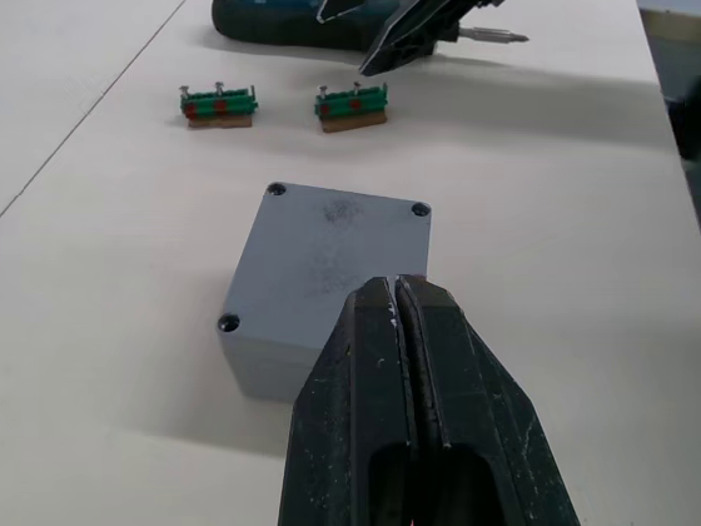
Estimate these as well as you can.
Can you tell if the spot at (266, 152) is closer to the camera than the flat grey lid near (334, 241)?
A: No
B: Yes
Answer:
A
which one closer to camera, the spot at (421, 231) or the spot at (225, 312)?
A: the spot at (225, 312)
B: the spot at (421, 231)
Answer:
A
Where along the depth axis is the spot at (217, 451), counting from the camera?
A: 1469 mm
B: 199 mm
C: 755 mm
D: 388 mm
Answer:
B
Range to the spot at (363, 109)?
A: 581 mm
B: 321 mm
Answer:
B
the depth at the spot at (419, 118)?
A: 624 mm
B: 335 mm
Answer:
B
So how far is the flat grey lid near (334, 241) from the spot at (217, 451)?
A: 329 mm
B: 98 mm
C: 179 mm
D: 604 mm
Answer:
B
